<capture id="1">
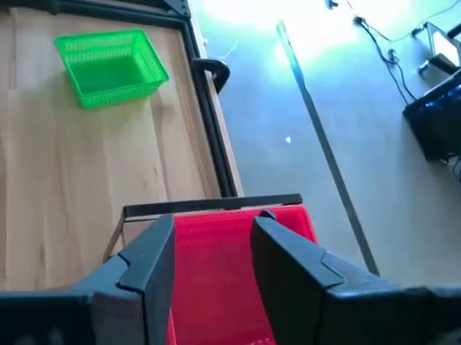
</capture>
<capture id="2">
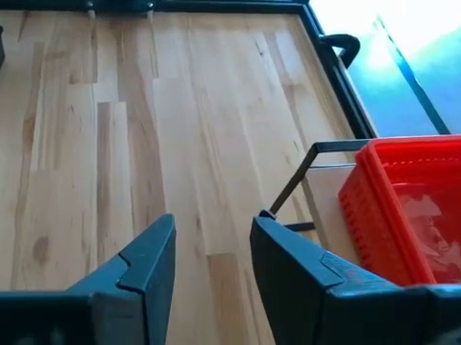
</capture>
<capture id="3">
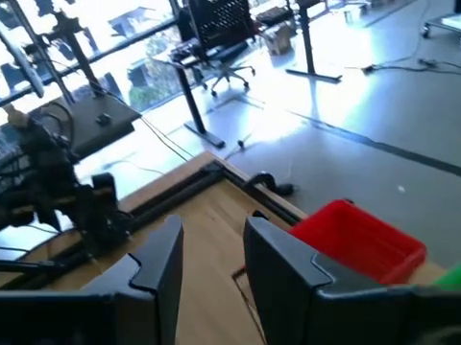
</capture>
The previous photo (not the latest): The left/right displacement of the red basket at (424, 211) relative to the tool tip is 200 millimetres right.
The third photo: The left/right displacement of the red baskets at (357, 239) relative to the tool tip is 204 millimetres right.
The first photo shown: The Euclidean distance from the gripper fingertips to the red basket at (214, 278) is 225 millimetres.
